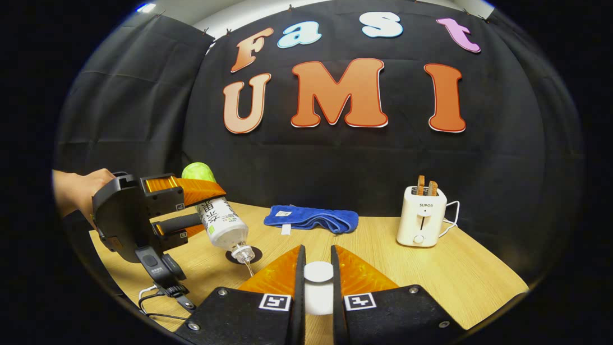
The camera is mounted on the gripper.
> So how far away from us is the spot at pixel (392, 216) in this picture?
59.5 centimetres
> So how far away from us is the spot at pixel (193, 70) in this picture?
88.9 centimetres
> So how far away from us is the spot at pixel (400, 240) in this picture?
40.0 centimetres
